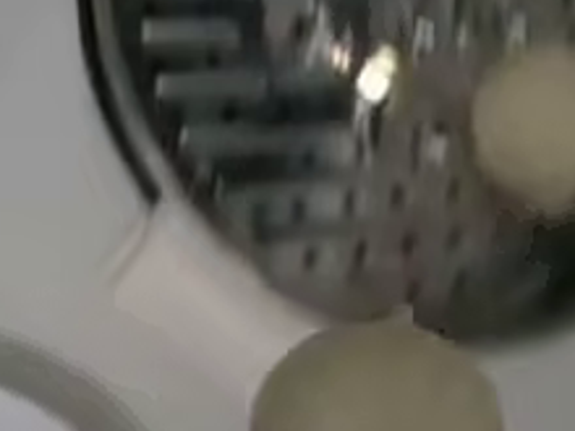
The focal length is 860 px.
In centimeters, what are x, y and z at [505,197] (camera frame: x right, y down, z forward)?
(10.4, -0.8, 40.3)

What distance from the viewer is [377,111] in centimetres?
41.6

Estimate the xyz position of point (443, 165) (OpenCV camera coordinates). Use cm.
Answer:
(7.6, -2.4, 41.7)

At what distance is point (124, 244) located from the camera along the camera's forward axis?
51.9 cm

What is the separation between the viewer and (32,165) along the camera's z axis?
0.506 meters

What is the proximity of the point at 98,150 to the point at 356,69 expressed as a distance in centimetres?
18.0

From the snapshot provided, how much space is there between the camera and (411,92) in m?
0.418

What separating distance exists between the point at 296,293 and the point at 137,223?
157 millimetres

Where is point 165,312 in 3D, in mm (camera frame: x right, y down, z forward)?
(-73, 59, 524)

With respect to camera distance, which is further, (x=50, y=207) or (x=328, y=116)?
(x=50, y=207)

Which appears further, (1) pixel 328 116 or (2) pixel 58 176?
(2) pixel 58 176

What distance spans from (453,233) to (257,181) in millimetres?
98

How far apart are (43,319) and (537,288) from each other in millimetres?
285

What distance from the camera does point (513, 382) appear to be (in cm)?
58.8

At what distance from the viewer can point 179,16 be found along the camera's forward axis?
15.41 inches

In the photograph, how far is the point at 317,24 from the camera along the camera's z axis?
0.411 metres

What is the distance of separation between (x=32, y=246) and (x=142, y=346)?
0.283 ft

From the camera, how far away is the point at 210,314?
20.87 inches

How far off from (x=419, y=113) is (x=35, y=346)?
25.9cm

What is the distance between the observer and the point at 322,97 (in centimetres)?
41.1
